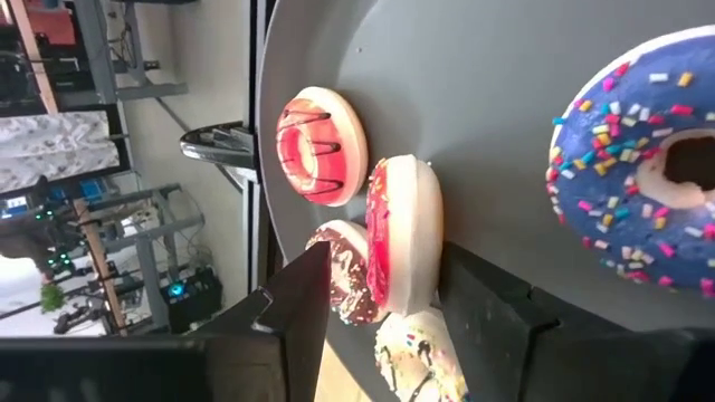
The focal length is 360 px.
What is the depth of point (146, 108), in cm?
376.6
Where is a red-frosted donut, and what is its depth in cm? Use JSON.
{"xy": [402, 229], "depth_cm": 10.1}
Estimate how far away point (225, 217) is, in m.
2.924
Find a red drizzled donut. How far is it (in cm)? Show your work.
Location: (322, 145)
Endpoints: (322, 87), (322, 204)
Apparent span = 204 - 87 = 117 px
True span: about 4.8 cm
Depth = focal length * true span / apparent span = 360 * 4.8 / 117 = 14.8 cm
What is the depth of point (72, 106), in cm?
245.2
